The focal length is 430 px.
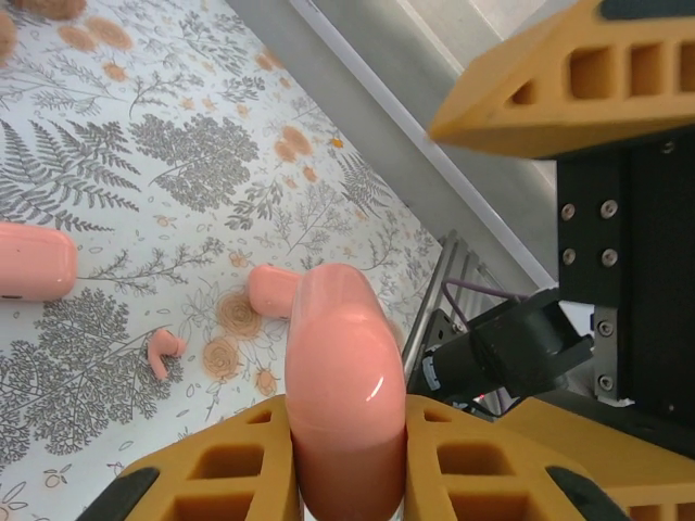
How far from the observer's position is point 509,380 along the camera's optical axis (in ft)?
1.209

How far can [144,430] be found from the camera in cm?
24.3

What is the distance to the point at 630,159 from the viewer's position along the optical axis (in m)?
0.131

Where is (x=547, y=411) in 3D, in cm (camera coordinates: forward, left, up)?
(13.6, -6.6, -4.8)

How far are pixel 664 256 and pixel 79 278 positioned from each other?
0.294 meters

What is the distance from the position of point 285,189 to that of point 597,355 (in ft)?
1.200

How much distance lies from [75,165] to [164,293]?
4.46 inches

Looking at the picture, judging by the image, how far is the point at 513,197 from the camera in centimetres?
71.2

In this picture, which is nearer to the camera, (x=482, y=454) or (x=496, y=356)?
(x=482, y=454)

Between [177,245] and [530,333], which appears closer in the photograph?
[177,245]

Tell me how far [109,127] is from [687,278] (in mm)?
380

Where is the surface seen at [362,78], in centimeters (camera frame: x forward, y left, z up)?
(70.2, -3.2, 30.1)

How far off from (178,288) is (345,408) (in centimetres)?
27.0

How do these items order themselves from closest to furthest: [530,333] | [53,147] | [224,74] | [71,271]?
[71,271], [53,147], [530,333], [224,74]

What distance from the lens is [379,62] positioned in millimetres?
684

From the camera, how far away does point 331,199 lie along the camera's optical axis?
0.517 meters

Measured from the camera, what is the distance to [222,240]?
1.184 feet

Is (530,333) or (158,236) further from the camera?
(530,333)

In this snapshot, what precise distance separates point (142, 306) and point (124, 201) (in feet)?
0.286

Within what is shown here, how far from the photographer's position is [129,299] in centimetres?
27.9

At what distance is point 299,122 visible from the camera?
56.6cm

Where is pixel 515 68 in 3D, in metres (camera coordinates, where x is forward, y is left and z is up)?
(0.083, -0.034, 0.038)

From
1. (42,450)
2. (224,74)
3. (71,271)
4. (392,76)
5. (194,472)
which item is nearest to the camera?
(194,472)
